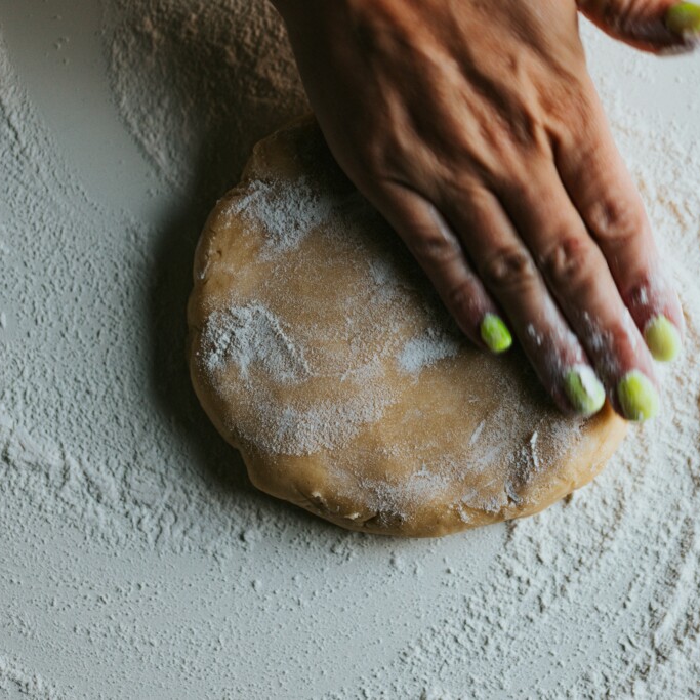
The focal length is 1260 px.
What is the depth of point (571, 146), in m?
0.437
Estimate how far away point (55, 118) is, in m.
0.494
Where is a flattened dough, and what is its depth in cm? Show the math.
Location: (362, 364)
Edges: (211, 219), (523, 516)
Apparent size = sqrt((523 - 211)**2 + (516 - 219)**2) = 431 px
Actual size ~ 15.5 cm
Distance from the camera = focal length * actual size / apparent size = 1260 * 15.5 / 431 = 45.3 cm
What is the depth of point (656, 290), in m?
0.436
